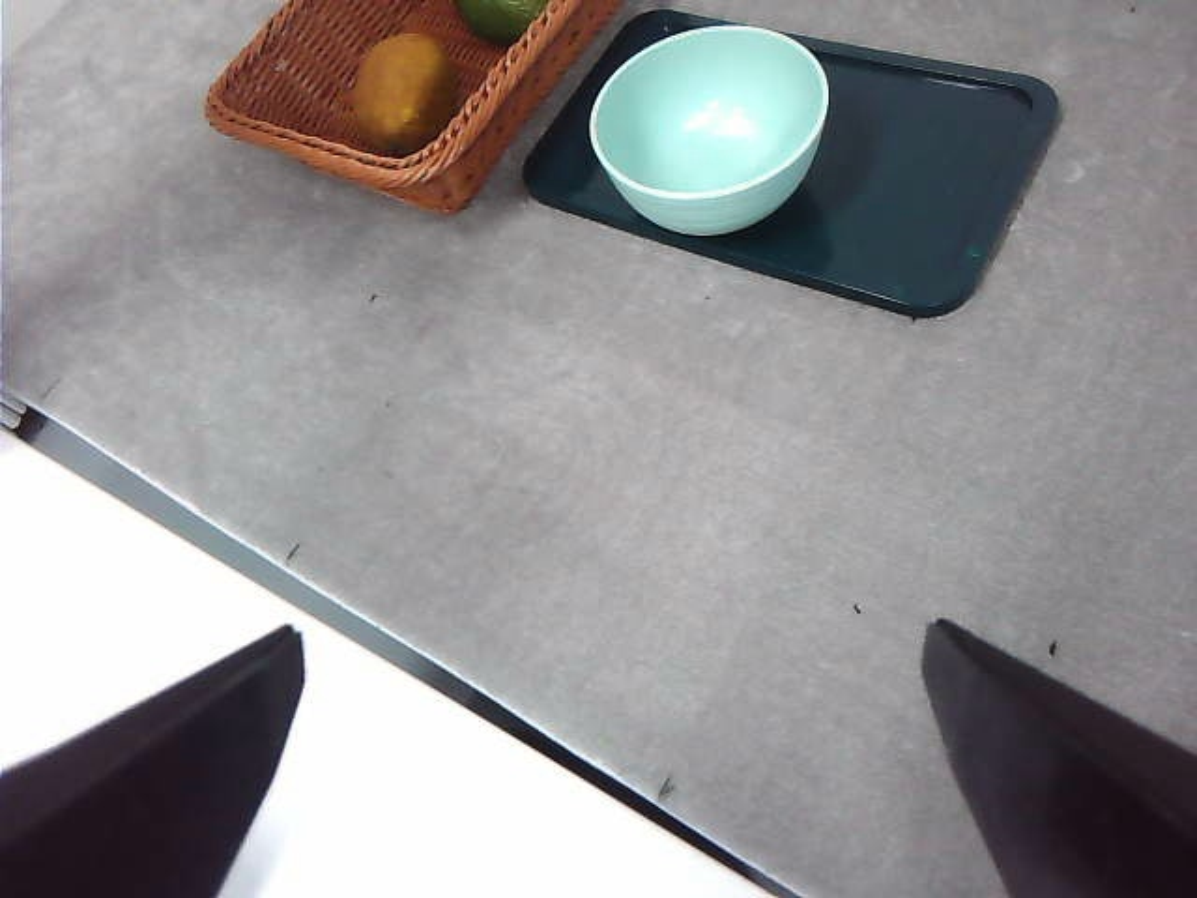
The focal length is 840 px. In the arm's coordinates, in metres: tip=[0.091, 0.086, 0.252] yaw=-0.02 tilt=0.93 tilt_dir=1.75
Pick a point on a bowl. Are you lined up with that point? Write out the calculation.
Bowl: at (707, 120)
Spot straight below the gripper: (775, 835)
Offset right in the image ≈ 0.000 m
Offset up in the image ≈ 0.360 m
Image right, in the arm's axes = (cos(yaw), sin(yaw)) = (cos(-0.02), sin(-0.02)) = (1.000, -0.020)
Image up, in the arm's axes = (-sin(yaw), cos(yaw)) = (0.020, 1.000)
Move = offset right × image right + offset up × image up = 0.000 × (1.000, -0.020) + 0.360 × (0.020, 1.000) = (0.007, 0.360) m
Target = tip + move = (0.091, 0.086) + (0.007, 0.360) = (0.098, 0.446) m
Length of the move = √(0.007² + 0.360²) = 0.360 m
Lined up (within 0.02 m)? 0.360 ≥ 0.02, so no
